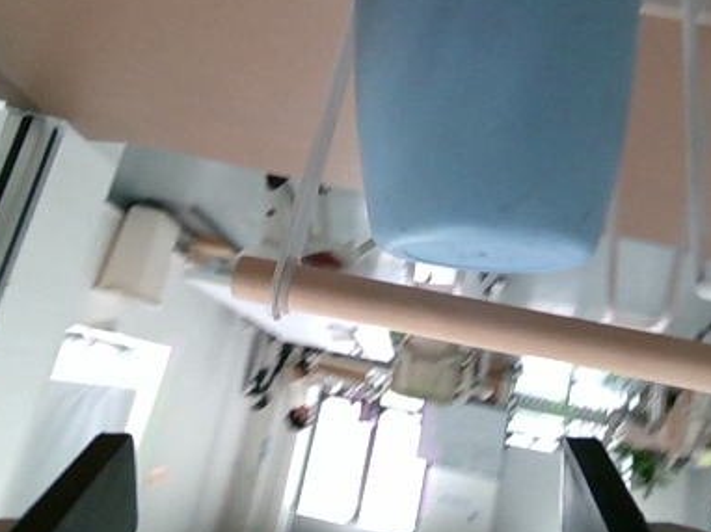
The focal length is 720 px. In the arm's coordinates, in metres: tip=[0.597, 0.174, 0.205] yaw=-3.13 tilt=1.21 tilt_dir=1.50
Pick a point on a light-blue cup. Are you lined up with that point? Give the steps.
Light-blue cup: at (496, 21)
Spot straight below the gripper: (397, 234)
Offset right in the image ≈ 0.014 m
Offset up in the image ≈ 0.025 m
Image right, in the arm's axes = (cos(yaw), sin(yaw)) = (cos(-3.13), sin(-3.13)) = (-1.000, -0.012)
Image up, in the arm's axes = (-sin(yaw), cos(yaw)) = (0.012, -1.000)
Move = offset right × image right + offset up × image up = 0.014 × (-1.000, -0.012) + 0.025 × (0.012, -1.000) = (-0.014, -0.025) m
Target = tip + move = (0.597, 0.174) + (-0.014, -0.025) = (0.583, 0.149) m
Distance to move = √((-0.014)² + (-0.025)²) = 0.029 m
Lined up (within 0.02 m)? 0.029 ≥ 0.02, so no
